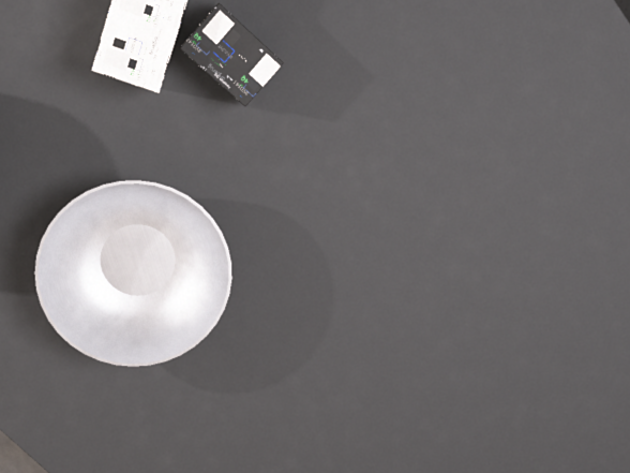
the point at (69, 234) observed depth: 84.9 centimeters.
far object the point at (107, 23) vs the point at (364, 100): The point at (364, 100).
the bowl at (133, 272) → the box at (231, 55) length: 26.4 centimeters.
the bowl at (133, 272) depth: 89.3 centimeters.
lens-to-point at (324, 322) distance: 94.8 centimeters.
